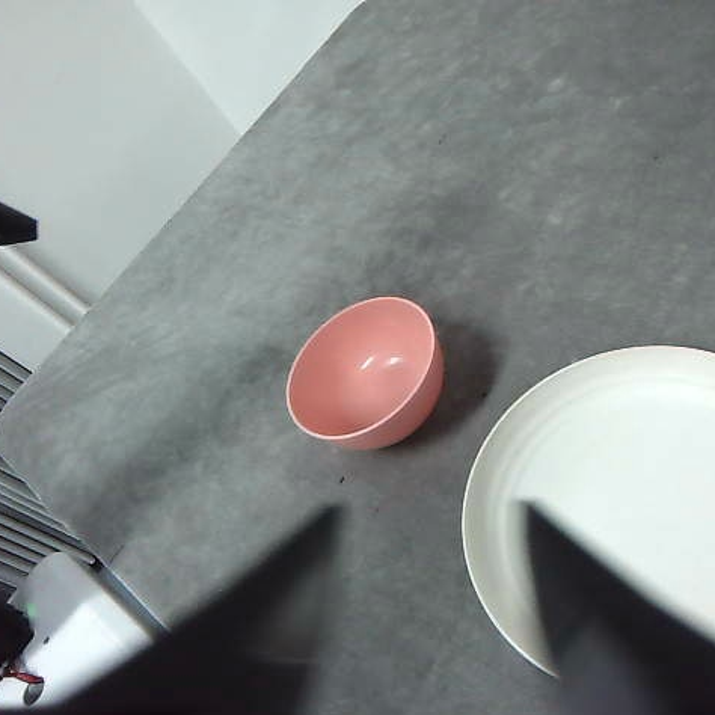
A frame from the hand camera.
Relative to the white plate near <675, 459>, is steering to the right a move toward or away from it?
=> Toward.
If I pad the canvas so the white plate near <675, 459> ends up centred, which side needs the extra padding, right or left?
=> Right.
